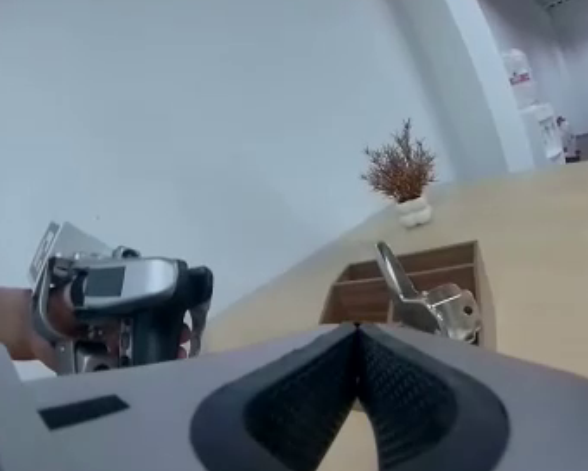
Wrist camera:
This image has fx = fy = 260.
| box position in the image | (350, 300) |
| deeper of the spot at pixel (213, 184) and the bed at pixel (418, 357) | not in this picture |
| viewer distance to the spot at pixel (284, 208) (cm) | 81 |
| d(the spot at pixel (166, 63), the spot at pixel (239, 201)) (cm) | 45 |
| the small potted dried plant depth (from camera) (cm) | 59 |
